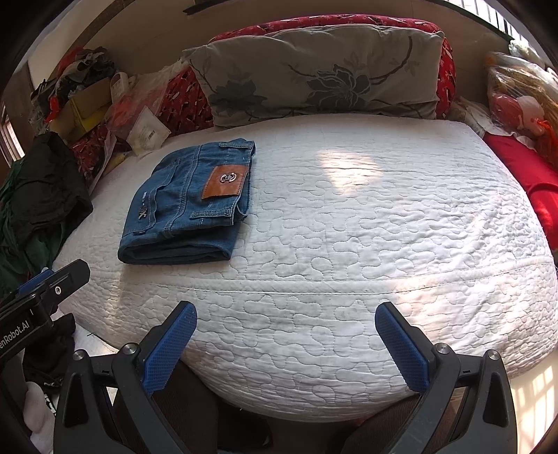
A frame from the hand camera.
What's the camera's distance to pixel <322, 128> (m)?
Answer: approx. 0.411 m
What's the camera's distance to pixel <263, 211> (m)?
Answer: approx. 0.286 m
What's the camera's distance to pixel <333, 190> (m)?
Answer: approx. 0.294 m
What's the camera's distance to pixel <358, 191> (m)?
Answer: approx. 0.285 m
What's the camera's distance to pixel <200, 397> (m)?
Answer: approx. 0.210 m
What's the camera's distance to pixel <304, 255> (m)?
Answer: approx. 0.241 m
